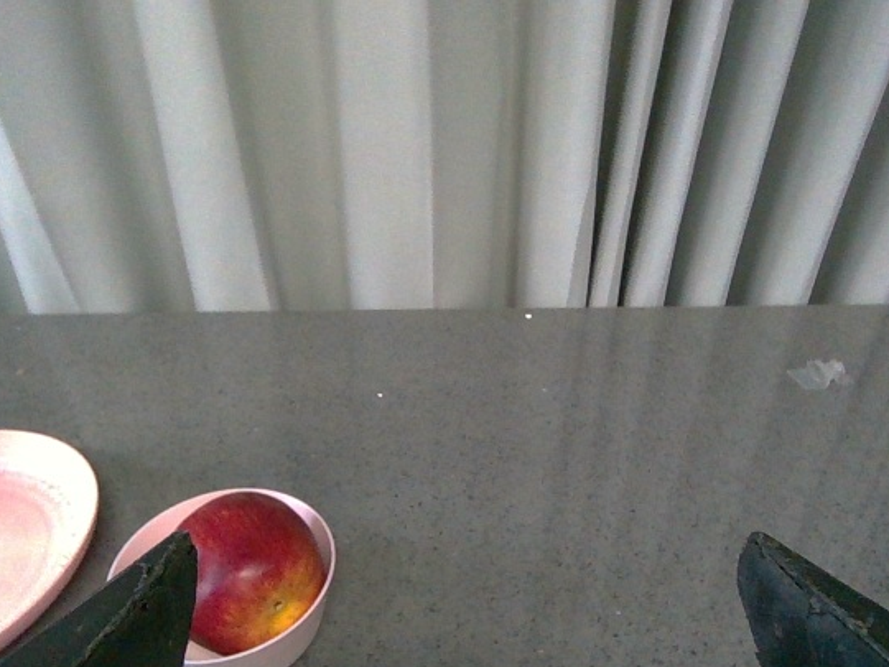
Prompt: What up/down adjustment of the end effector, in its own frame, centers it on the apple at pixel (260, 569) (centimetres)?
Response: Go 15.8 cm down.

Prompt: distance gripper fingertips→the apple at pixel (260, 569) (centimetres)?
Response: 23.8 cm from the fingertips.

